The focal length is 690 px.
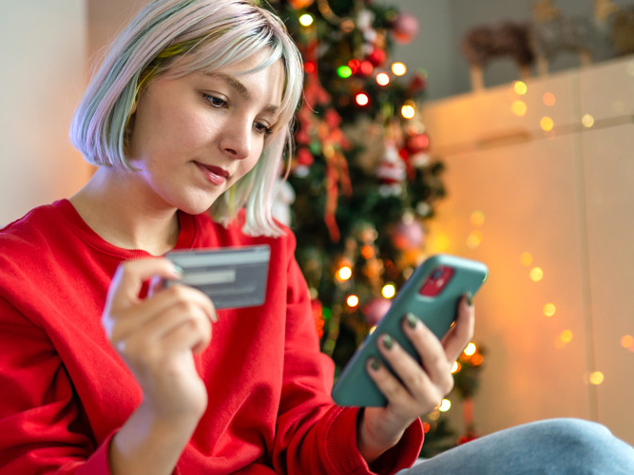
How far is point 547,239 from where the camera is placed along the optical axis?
7.04ft

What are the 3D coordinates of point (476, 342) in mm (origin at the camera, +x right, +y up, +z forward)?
(541, -356, 2350)

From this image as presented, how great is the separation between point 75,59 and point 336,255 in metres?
0.89

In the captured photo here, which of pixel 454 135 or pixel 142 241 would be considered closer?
pixel 142 241

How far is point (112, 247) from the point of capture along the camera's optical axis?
0.90 metres

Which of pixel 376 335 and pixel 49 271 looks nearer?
pixel 376 335

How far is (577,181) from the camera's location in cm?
207

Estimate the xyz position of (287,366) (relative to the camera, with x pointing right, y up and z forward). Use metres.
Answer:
(-0.04, -0.19, 1.03)

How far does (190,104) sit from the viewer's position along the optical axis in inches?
33.6

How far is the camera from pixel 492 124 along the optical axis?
2282mm

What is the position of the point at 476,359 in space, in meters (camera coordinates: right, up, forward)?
(0.52, -0.40, 2.27)

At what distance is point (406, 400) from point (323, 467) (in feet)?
0.76

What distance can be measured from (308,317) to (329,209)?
3.04 ft

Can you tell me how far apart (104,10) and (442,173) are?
128 cm

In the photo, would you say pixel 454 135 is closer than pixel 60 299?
No

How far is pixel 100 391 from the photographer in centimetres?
80

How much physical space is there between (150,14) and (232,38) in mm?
125

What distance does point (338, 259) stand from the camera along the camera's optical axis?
1.99 meters

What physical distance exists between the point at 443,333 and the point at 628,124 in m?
1.50

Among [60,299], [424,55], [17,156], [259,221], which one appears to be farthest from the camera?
[424,55]

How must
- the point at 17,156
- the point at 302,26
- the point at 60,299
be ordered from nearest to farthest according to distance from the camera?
the point at 60,299, the point at 17,156, the point at 302,26

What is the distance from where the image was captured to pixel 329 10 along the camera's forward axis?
1951 mm

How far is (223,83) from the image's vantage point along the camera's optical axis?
2.81 ft
